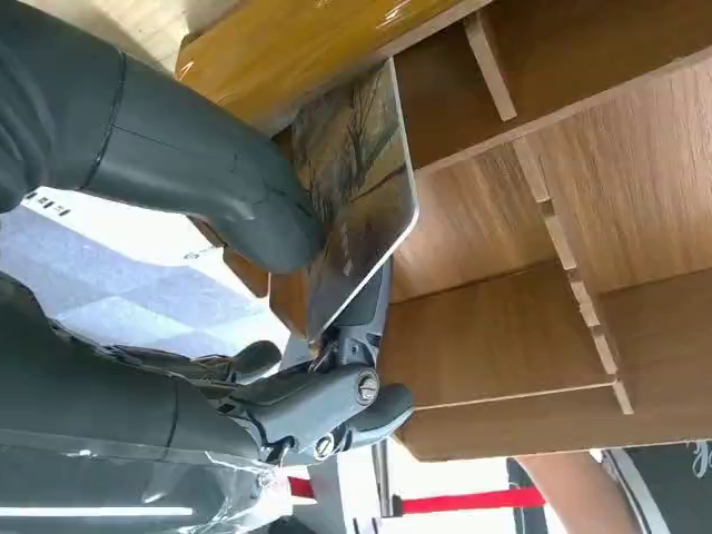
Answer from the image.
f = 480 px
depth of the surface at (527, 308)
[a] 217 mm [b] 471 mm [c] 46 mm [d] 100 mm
a
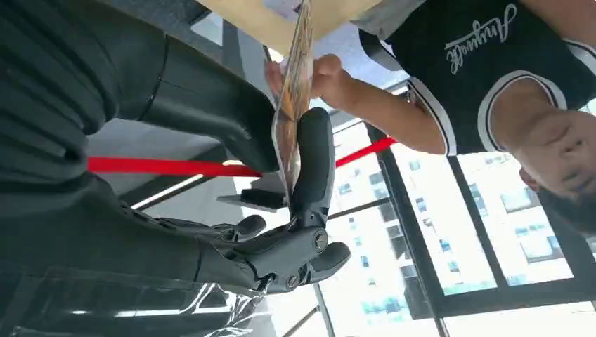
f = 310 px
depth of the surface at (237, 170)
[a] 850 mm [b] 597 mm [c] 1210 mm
c
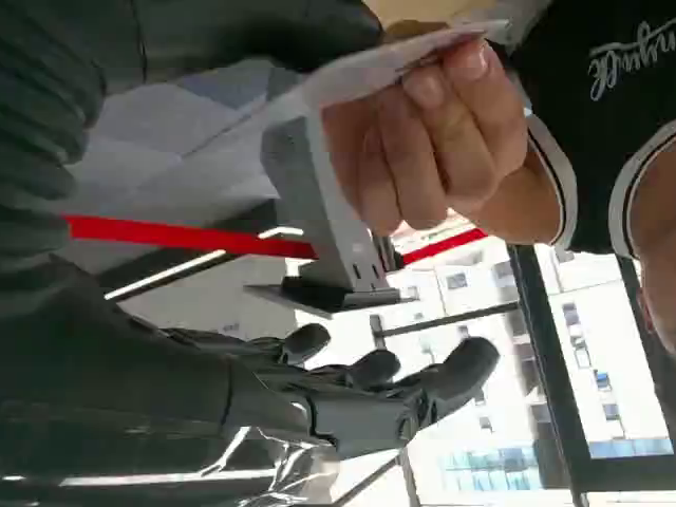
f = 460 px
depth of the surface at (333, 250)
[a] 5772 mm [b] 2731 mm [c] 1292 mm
c
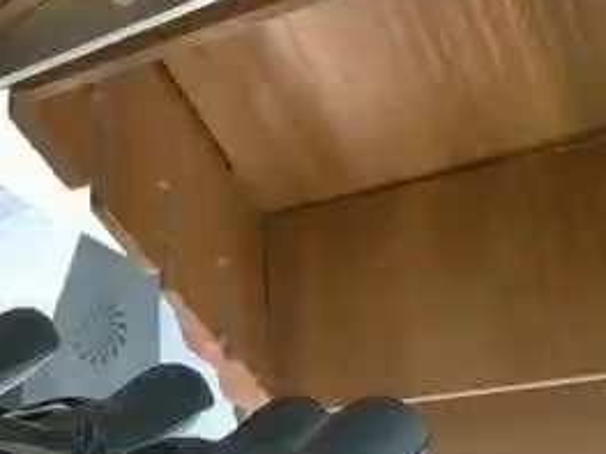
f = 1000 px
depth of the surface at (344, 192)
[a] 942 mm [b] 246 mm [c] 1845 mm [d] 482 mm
b
